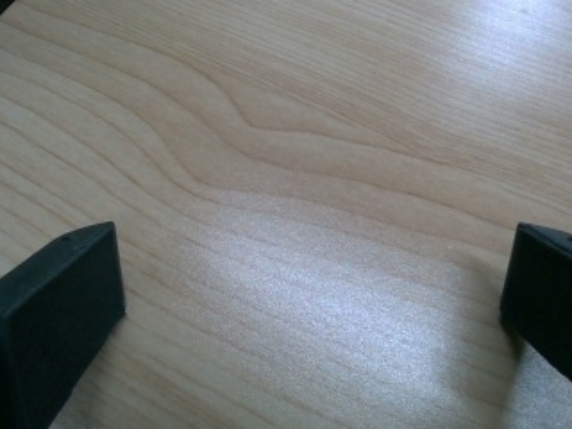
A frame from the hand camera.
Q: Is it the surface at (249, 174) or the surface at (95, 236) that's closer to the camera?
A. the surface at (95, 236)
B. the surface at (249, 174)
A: A
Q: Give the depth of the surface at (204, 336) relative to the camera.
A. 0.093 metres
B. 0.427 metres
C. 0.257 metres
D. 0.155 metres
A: A
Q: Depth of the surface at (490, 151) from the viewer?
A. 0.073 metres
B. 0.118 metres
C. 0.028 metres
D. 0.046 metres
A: B
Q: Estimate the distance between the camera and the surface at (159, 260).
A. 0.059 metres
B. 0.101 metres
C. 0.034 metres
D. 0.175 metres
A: B
